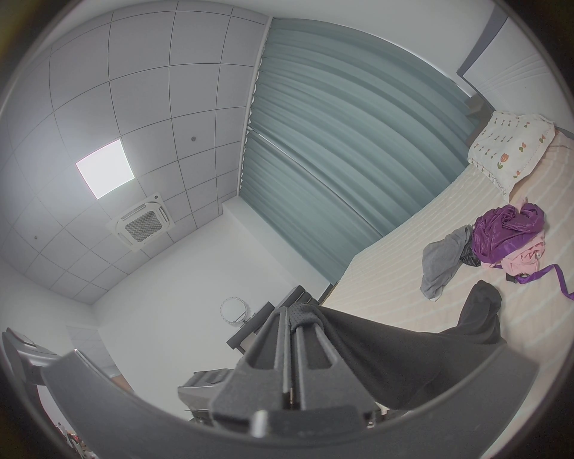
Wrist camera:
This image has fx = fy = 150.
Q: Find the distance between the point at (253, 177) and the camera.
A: 2.84 m
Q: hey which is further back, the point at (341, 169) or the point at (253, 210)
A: The point at (253, 210)
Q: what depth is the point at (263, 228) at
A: 3.25 m
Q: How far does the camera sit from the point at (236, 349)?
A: 2.27 m
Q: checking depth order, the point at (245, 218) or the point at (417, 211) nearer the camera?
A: The point at (417, 211)
